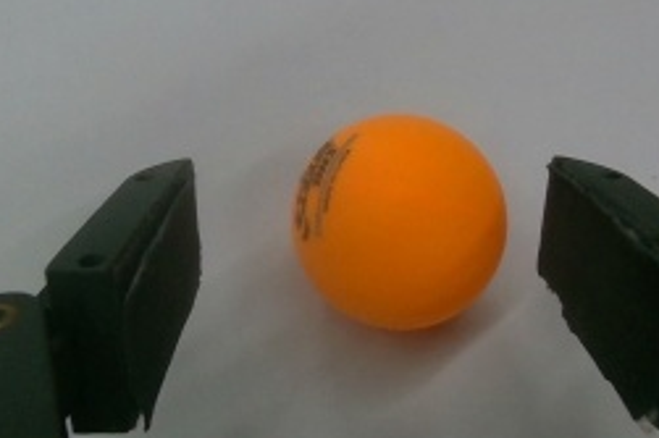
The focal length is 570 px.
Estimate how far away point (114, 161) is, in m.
0.14
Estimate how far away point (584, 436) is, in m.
0.11
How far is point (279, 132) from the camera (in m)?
0.14
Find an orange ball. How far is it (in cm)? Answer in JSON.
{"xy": [400, 219], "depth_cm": 9.3}
